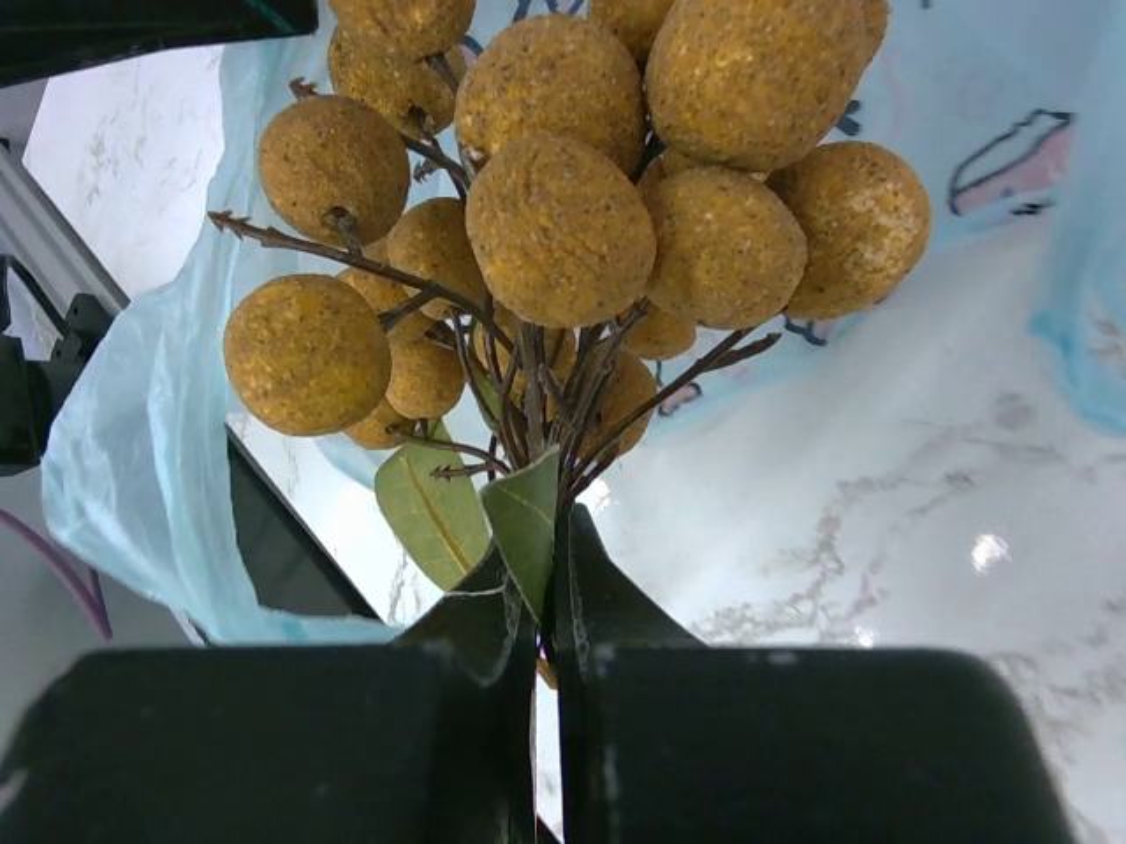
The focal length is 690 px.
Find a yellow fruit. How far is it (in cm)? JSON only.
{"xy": [307, 356], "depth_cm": 10.0}
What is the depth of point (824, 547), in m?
0.273
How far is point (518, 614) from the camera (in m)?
0.087
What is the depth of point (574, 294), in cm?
8.9
